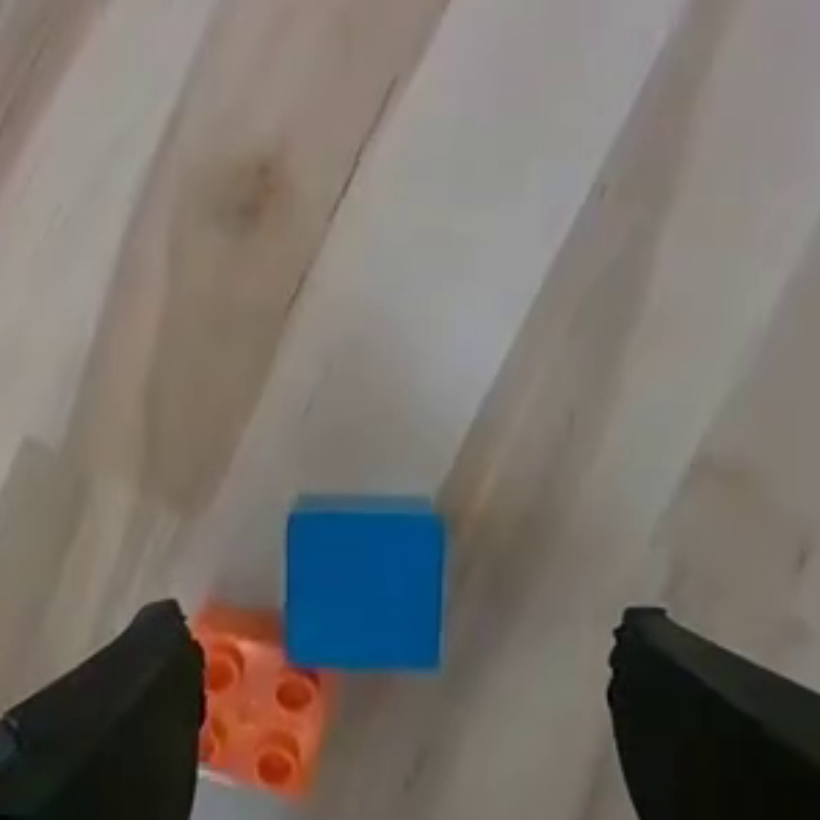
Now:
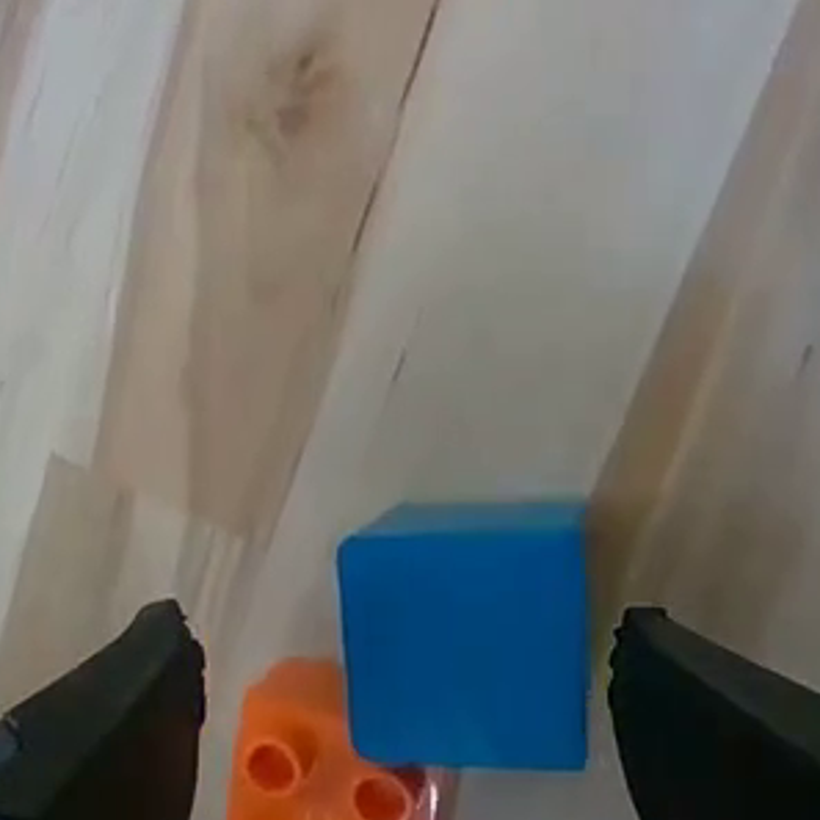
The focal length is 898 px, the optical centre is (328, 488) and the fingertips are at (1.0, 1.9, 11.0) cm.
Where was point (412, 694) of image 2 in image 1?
[332, 622]
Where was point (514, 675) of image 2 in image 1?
[399, 609]
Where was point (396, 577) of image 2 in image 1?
[326, 542]
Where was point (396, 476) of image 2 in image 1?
[300, 475]
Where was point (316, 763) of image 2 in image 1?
[246, 672]
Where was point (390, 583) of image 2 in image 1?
[322, 546]
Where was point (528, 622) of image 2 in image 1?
[410, 575]
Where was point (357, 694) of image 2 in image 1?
[294, 623]
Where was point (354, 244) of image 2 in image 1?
[286, 311]
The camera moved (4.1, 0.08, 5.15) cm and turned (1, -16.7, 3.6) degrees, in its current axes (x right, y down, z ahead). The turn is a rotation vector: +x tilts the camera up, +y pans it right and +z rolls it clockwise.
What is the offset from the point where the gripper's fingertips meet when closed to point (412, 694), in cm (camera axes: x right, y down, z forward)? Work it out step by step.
Same point in image 1: (332, 622)
Lens distortion: small
With the camera's turn undone = (332, 622) rotated by (-1, 16.7, -3.6) degrees = (612, 636)
Parallax in x = 612 - 412 = 200 px
Pixels from centre = 612 - 328 = 284 px
Depth = (focal length * move right - pixels from centre * move ahead) / parallax = (898 * 4.1 - 284 * 5.15) / 200 = (3681.8 - 1462.6) / 200 = 2219.2 / 200 = 11.1 cm
Right of the camera = (x - centre x) * depth / focal length = (412 - 328) * 11.1 / 898 = 1.0 cm
Down from the camera = (y - centre y) * depth / focal length = (694 - 488) * 11.1 / 898 = 2.5 cm
Offset = (right, down, depth) - fingertips = (1.0, 2.5, 11.1) - (1.0, 1.9, 11.0) = (0.0, 0.6, 0.1) cm
Is that point where the fingertips would close? yes
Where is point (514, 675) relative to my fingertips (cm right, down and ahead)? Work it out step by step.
Same point in image 1: (399, 609)
Lens distortion: small
With the camera's turn undone = (399, 609) rotated by (-1, 16.7, -3.6) degrees = (686, 621)
Parallax in x = 686 - 514 = 172 px
Pixels from centre = 686 - 328 = 358 px
Depth = (focal length * move right - pixels from centre * move ahead) / parallax = (898 * 4.1 - 358 * 5.15) / 172 = (3681.8 - 1843.7) / 172 = 1838.1 / 172 = 10.7 cm
Right of the camera = (x - centre x) * depth / focal length = (514 - 328) * 10.7 / 898 = 2.2 cm
Down from the camera = (y - centre y) * depth / focal length = (675 - 488) * 10.7 / 898 = 2.2 cm
Offset = (right, down, depth) - fingertips = (2.2, 2.2, 10.7) - (1.0, 1.9, 11.0) = (1.2, 0.3, -0.3) cm
Is that point where the fingertips would close? yes
